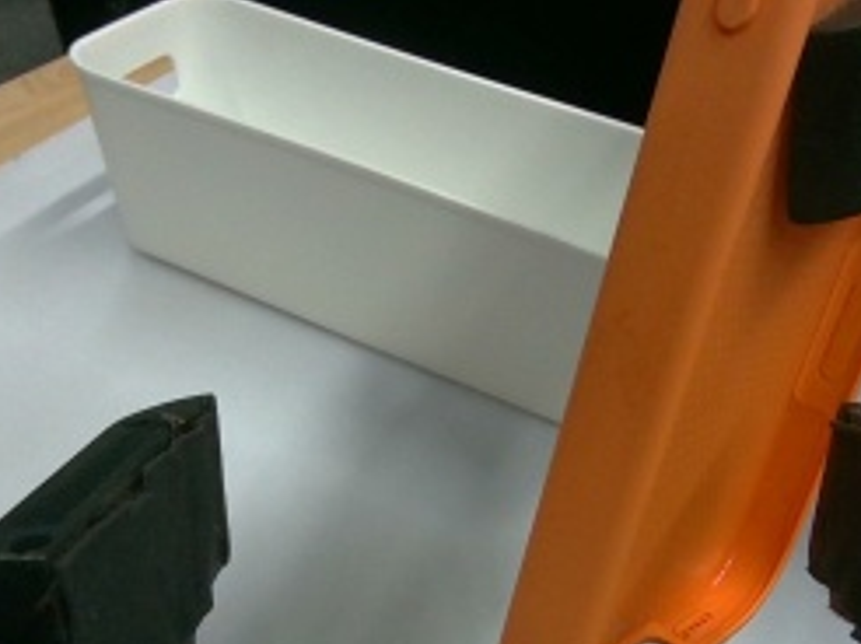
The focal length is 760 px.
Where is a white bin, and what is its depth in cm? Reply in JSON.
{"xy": [372, 187], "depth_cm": 27.9}
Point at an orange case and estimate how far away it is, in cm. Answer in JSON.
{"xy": [747, 299], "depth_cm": 10.0}
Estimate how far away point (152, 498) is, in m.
0.079
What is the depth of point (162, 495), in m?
0.081
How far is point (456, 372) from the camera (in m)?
0.333
